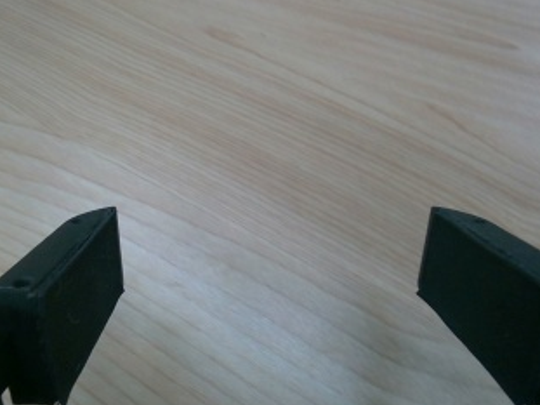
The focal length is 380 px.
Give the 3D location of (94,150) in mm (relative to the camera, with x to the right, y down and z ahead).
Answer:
(-76, -23, 158)

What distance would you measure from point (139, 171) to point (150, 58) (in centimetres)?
7.0

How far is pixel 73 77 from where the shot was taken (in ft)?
0.590

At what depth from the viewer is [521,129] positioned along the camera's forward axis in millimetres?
168

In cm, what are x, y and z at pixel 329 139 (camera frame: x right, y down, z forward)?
(2.5, -2.7, 16.3)

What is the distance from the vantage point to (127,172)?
0.500 feet

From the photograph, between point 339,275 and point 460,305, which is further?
point 339,275

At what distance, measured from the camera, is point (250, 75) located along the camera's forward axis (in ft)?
0.597

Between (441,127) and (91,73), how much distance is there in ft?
0.546

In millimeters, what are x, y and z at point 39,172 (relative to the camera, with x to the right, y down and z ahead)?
(-97, -12, 151)

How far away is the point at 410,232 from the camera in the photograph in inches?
5.65

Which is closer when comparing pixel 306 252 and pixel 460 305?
pixel 460 305

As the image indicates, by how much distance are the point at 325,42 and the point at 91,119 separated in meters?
0.121

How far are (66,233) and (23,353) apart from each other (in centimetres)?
2.5

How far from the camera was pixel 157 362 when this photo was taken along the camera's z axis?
118 mm

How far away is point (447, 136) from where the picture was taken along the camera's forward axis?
0.544ft

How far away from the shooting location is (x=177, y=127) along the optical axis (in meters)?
0.165

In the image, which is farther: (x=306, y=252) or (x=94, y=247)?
(x=306, y=252)

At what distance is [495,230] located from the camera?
0.083m

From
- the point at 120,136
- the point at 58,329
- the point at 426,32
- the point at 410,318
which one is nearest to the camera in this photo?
the point at 58,329

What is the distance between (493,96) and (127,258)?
0.172 metres

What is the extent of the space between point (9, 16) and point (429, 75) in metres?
0.230

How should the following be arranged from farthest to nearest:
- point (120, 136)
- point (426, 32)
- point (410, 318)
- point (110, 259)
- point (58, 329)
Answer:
point (426, 32) → point (120, 136) → point (410, 318) → point (110, 259) → point (58, 329)
